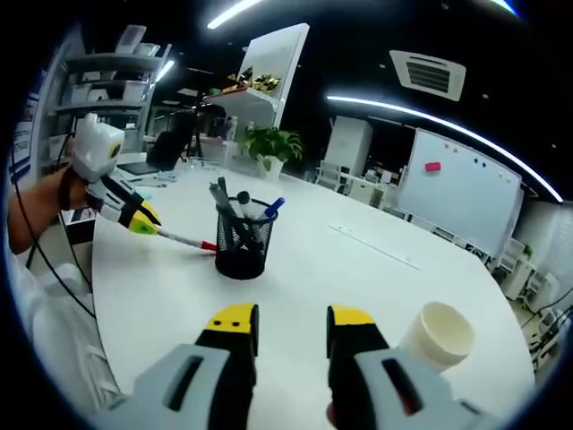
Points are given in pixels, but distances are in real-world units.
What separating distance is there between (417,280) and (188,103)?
7.193 metres

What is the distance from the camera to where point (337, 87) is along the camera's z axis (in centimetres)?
343.4

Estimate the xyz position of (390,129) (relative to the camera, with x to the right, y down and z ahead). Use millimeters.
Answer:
(2914, -2600, 4774)

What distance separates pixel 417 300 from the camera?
28.0 cm

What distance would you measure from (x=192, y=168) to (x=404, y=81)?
287.2 cm

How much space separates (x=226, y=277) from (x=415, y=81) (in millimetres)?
2985

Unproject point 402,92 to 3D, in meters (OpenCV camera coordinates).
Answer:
(2.056, -2.338, 2.605)

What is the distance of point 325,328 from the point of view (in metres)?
0.203

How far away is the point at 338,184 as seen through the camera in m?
3.304

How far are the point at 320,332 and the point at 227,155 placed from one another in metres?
1.100

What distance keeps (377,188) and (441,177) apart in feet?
7.071

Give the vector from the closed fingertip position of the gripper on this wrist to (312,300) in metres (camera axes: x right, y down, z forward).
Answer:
(0.013, 0.067, 0.123)

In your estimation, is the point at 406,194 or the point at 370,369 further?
the point at 406,194

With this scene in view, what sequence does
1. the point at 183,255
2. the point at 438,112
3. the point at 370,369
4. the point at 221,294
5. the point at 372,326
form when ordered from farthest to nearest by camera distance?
the point at 438,112 > the point at 183,255 > the point at 221,294 > the point at 372,326 > the point at 370,369

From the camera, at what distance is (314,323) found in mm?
209

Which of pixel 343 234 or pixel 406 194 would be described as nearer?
pixel 343 234

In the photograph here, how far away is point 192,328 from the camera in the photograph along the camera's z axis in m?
0.153

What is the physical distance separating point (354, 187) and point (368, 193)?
27.4cm

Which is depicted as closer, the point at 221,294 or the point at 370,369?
the point at 370,369

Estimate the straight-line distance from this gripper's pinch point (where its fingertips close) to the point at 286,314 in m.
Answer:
0.114

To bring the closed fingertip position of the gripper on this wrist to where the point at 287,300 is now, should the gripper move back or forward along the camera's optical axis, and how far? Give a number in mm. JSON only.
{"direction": "forward", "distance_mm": 112}

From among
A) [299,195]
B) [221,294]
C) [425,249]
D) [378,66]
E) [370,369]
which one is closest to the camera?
[370,369]

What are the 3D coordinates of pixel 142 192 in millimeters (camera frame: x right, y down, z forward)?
(-471, -71, 443)

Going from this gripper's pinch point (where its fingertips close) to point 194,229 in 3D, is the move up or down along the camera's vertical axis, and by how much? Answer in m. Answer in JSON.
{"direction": "up", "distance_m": 0.025}

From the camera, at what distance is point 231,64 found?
2920 millimetres

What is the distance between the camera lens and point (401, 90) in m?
2.557

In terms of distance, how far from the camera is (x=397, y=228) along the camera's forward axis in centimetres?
74.1
